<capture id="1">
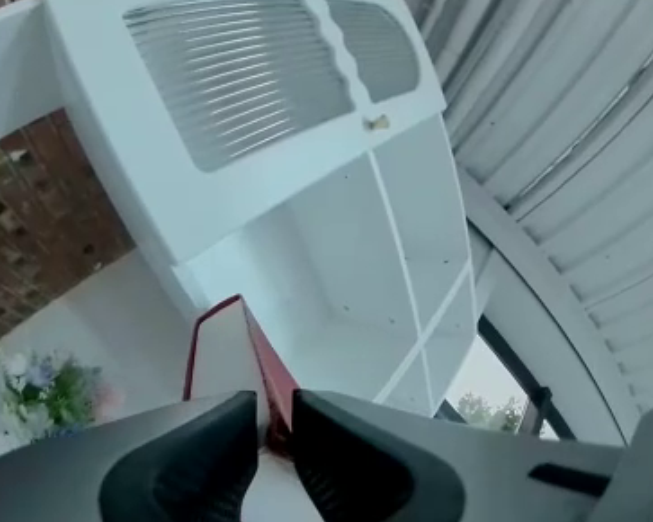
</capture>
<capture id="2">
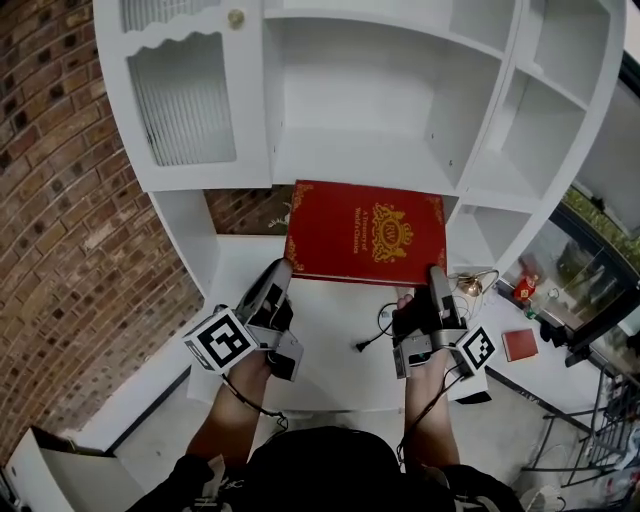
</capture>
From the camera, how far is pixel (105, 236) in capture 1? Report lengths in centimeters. 70.8 centimeters
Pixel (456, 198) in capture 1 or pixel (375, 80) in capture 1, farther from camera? Pixel (456, 198) in capture 1
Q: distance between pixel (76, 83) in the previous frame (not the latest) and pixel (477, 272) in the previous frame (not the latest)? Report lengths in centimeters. 169.4 centimeters
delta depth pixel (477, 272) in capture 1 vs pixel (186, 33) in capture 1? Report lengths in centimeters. 125.2 centimeters
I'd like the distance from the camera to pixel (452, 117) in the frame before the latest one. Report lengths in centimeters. 114.0 centimeters
